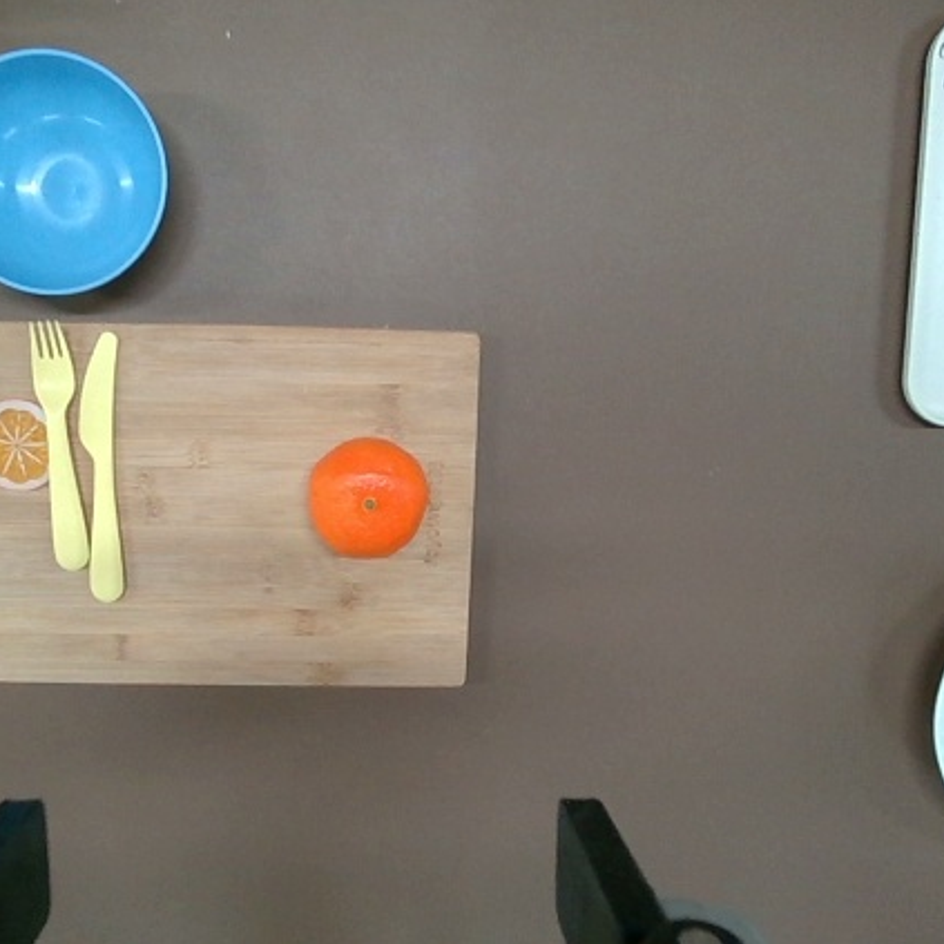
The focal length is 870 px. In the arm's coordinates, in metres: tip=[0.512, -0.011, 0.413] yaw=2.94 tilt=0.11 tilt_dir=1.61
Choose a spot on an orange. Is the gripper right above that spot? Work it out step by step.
Orange: at (371, 496)
Spot straight below the gripper: (326, 482)
Gap right in the picture ~ 0.026 m
Gap up in the picture ~ -0.007 m
Picture right, in the arm's axes = (cos(yaw), sin(yaw)) = (cos(2.94), sin(2.94)) = (-0.980, 0.200)
Picture up, in the arm's axes = (-sin(yaw), cos(yaw)) = (-0.200, -0.980)
Move = gap right * picture right + gap up * picture up = 0.026 * (-0.980, 0.200) + (-0.007) * (-0.200, -0.980) = (-0.024, 0.012) m
New position = tip + move = (0.512, -0.011) + (-0.024, 0.012) = (0.488, 0.001) m
Length of the move = sqrt((-0.024)**2 + 0.012**2) = 0.027 m
Lined up (within 0.02 m)? 0.027 >= 0.02, so no
